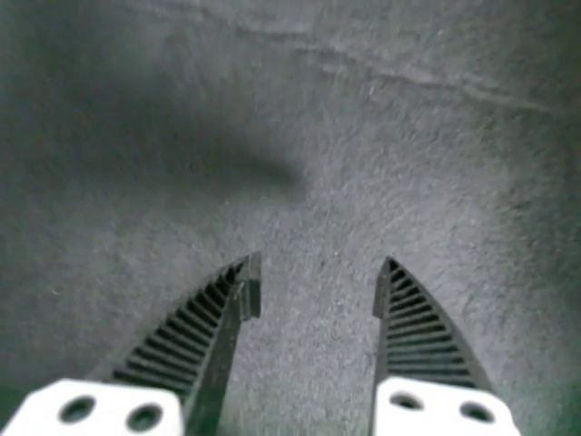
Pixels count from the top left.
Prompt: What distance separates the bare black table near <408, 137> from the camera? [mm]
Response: About 161 millimetres.

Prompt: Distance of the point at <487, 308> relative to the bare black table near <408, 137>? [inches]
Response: Close to 3.0 inches.

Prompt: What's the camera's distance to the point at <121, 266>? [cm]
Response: Looks like 16.5 centimetres.

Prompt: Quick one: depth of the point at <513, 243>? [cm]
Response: That's 16.4 centimetres.

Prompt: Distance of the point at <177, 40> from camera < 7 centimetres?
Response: No.

